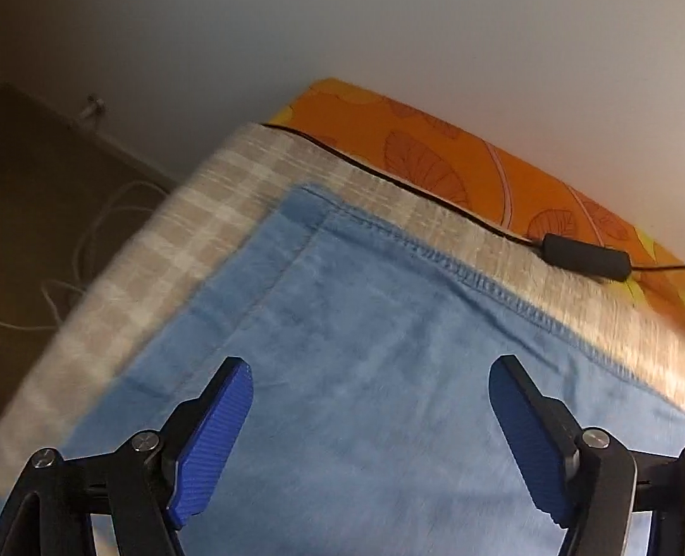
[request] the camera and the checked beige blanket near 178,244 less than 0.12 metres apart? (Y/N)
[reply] N
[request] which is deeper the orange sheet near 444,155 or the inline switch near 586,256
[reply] the orange sheet
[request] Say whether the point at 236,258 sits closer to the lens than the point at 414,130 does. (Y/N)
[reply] Y
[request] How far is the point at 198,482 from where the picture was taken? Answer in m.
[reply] around 0.073 metres
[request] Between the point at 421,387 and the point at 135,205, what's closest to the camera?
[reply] the point at 421,387
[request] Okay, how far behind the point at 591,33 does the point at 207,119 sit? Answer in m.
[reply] around 0.271 metres
